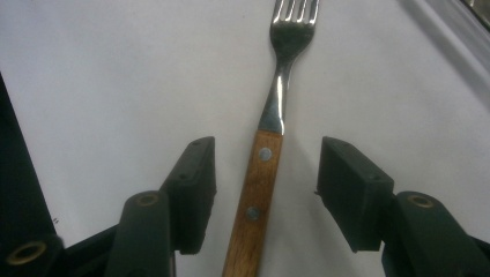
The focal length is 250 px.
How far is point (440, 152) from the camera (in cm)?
11.9
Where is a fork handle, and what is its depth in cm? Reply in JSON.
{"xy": [242, 262], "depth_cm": 11.0}
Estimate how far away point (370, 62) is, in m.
0.13
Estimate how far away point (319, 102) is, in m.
0.13
